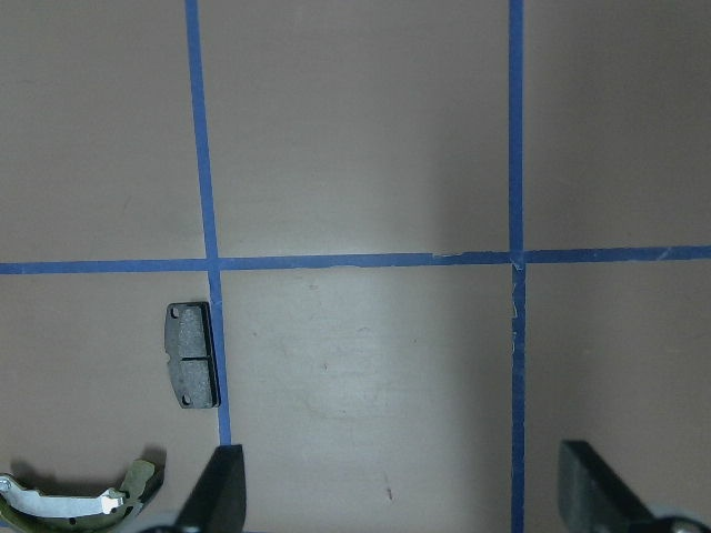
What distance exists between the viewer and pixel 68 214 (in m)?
0.429

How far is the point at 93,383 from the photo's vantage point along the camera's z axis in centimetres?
44.7

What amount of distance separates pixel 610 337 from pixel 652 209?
9.9 centimetres

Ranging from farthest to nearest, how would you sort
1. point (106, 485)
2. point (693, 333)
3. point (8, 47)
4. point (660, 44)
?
1. point (106, 485)
2. point (8, 47)
3. point (693, 333)
4. point (660, 44)

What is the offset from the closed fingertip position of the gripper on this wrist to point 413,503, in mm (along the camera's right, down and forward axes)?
(33, 137, 266)

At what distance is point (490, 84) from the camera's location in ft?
1.228

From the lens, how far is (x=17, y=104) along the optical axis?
421mm

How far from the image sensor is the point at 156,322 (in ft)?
1.418

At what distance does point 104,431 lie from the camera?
0.452 metres

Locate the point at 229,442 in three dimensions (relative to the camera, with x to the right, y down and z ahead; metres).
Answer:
(-0.110, 0.148, 0.439)

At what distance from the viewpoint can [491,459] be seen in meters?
0.413

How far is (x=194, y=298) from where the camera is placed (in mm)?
425

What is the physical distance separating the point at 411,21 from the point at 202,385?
327 millimetres

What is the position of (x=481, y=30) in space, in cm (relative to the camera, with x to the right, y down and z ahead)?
(8.8, -17.1, 37.0)

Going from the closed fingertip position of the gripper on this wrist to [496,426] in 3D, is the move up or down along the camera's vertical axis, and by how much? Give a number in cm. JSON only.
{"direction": "down", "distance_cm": 6.8}

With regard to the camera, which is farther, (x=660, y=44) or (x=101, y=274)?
(x=101, y=274)

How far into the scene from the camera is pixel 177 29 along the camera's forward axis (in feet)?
1.302

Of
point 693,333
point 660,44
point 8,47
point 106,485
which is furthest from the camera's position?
point 106,485

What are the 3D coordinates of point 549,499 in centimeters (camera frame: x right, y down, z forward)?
(15.3, 18.5, 41.2)

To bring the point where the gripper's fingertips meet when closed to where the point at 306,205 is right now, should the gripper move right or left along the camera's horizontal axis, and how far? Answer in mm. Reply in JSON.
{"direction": "left", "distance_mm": 53}

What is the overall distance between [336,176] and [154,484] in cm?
30.3

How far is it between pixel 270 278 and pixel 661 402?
316 millimetres

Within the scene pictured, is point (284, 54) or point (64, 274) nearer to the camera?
point (284, 54)

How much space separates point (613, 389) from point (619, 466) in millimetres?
64

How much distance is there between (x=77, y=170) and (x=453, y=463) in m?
0.390

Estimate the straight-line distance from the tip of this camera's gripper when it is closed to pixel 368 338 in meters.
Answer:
0.252
